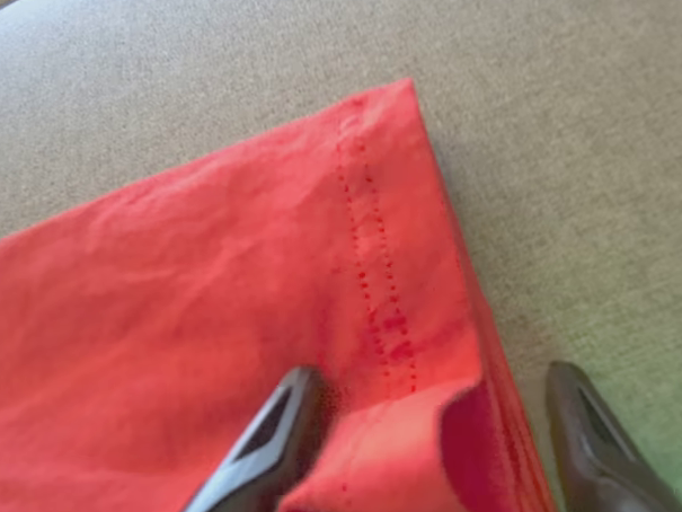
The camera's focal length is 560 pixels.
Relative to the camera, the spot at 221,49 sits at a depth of 0.197 m.
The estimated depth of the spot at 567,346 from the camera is 0.089 m.
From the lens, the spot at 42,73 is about 0.246 m away.
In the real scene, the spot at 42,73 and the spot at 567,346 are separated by 0.238 m, point to point.
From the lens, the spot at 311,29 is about 0.181 m away.
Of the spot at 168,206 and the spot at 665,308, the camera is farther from the spot at 168,206.
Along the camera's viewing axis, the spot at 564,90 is 0.123 m out.
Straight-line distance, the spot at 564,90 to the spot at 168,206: 0.095 m.
